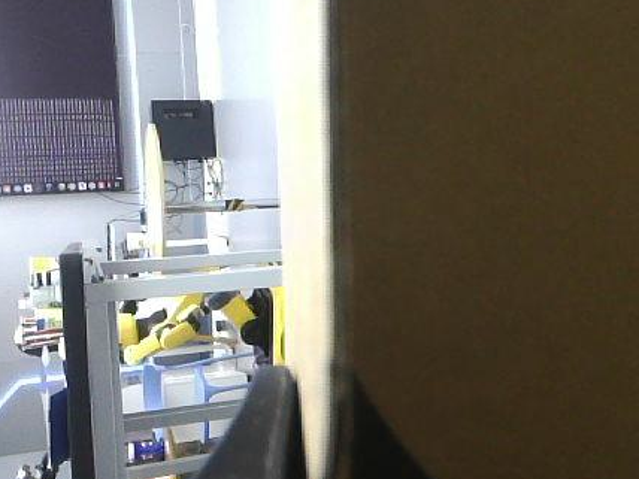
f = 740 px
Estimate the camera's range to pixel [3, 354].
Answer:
It's about 5.36 m away.
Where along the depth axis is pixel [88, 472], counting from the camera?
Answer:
I'd say 1.77 m.
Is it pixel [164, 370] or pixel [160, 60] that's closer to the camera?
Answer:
Pixel [164, 370] is the nearer one.
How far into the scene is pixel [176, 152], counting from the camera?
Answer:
I'd say 5.29 m.
